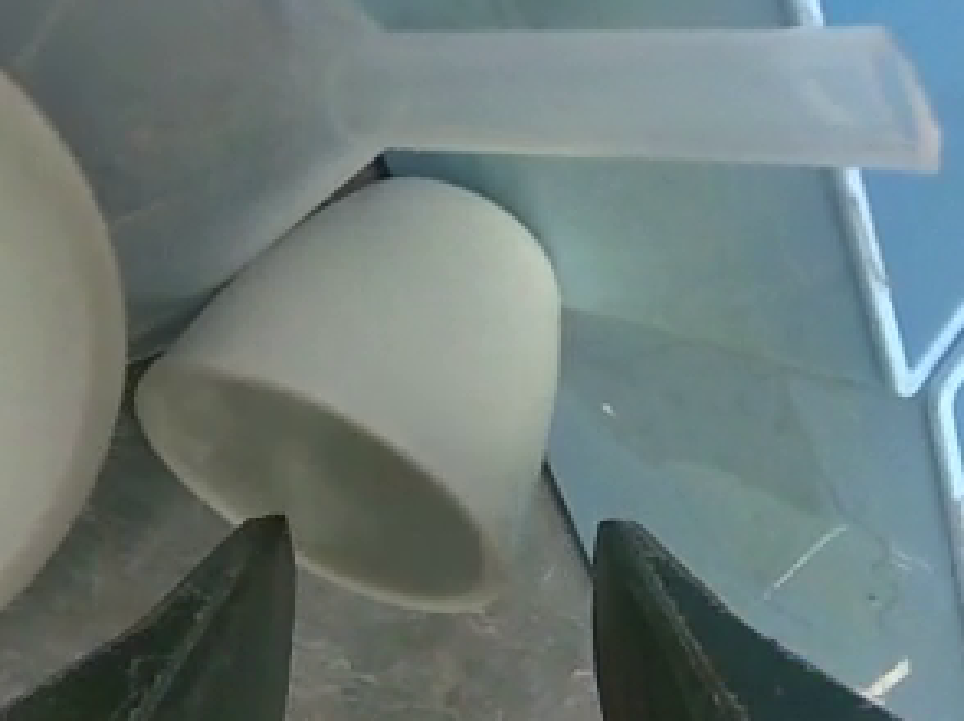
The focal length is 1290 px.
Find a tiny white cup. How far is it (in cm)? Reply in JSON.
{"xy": [359, 391], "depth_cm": 12.6}
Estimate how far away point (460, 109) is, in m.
0.094
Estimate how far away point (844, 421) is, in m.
0.139
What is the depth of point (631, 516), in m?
0.191
